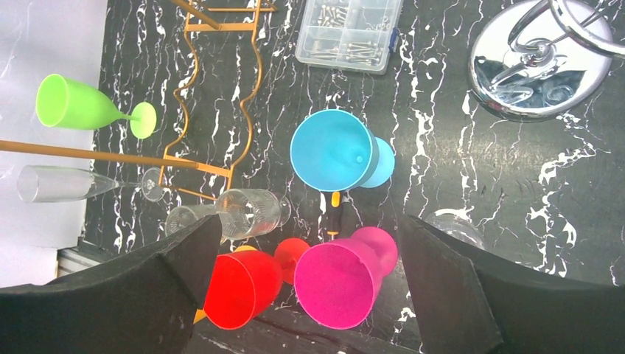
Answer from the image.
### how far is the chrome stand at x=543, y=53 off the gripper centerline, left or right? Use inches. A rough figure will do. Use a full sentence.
To line the gripper up with the chrome stand at x=543, y=53, it needs to move 11 inches right.

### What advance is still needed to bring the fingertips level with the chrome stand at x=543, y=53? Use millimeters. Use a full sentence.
In the pointing direction, the distance still to close between the jaws and the chrome stand at x=543, y=53 is 260 millimeters.

